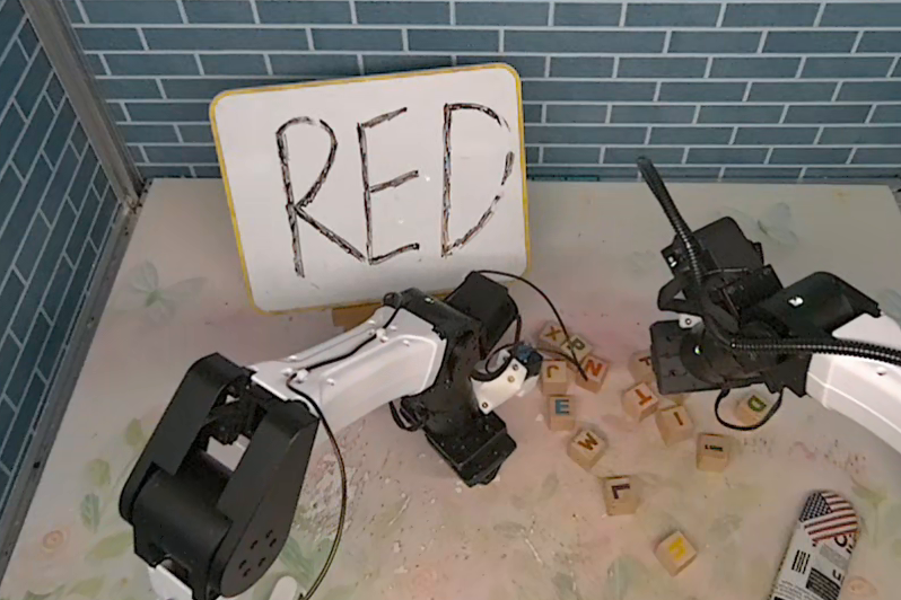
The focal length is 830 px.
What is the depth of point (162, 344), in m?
1.10
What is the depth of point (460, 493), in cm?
92.9
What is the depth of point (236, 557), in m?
0.50
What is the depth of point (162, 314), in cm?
108.8
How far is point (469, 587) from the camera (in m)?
0.86
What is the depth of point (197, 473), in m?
0.53
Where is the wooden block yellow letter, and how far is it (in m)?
(674, 552), 0.858 m
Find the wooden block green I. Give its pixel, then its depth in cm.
(713, 447), 93.8 cm
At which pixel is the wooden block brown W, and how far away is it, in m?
(585, 444), 0.937 m
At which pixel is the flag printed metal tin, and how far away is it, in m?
(828, 527), 0.876 m
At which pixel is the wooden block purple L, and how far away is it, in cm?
(621, 494), 89.7 cm
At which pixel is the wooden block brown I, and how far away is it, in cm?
(674, 422), 96.0 cm
